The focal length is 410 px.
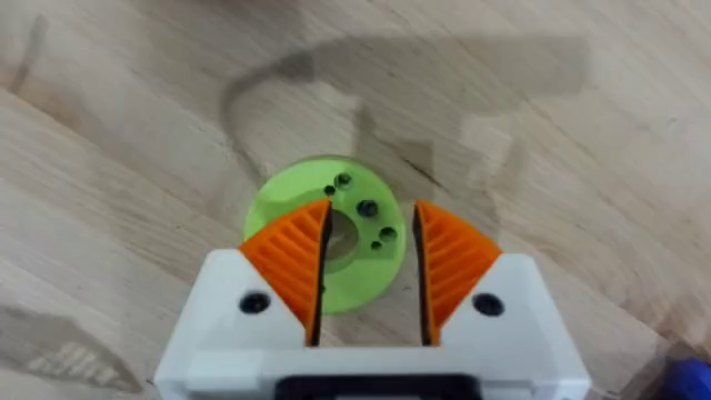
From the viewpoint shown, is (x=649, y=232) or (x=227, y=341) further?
(x=649, y=232)

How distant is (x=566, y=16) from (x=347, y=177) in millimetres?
148

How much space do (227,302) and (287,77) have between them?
0.475 feet

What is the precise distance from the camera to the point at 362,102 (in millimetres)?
228

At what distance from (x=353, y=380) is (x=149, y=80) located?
0.204 metres

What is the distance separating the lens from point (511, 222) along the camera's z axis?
0.246 meters

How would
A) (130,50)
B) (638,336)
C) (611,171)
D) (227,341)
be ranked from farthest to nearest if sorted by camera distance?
(638,336), (611,171), (130,50), (227,341)

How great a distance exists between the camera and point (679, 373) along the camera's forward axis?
0.833 feet

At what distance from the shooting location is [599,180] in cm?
24.1

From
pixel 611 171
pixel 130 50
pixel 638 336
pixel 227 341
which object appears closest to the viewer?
pixel 227 341

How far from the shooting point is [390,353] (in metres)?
0.094

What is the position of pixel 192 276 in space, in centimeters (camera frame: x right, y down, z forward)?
(-10.3, 5.0, 24.9)

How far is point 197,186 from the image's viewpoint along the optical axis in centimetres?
23.6

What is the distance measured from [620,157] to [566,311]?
0.334ft

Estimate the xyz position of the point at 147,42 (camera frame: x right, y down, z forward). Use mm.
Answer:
(-115, -82, 219)

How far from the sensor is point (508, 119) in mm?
232

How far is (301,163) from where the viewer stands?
217 mm

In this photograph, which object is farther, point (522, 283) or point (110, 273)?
point (110, 273)

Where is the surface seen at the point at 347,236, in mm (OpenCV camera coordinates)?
(-8, 25, 240)

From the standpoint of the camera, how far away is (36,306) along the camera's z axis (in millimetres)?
251

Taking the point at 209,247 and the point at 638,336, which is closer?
the point at 209,247

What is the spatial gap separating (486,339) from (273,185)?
5.76 inches

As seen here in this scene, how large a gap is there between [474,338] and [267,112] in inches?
6.72
